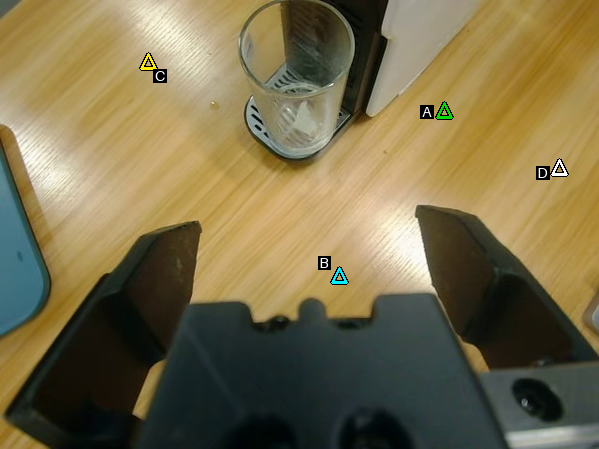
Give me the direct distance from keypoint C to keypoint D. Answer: 43.9 cm
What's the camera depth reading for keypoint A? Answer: 28.5 cm
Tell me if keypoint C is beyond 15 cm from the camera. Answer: yes
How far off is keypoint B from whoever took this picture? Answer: 25.9 cm
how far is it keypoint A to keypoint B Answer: 20.2 cm
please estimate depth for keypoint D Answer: 27.6 cm
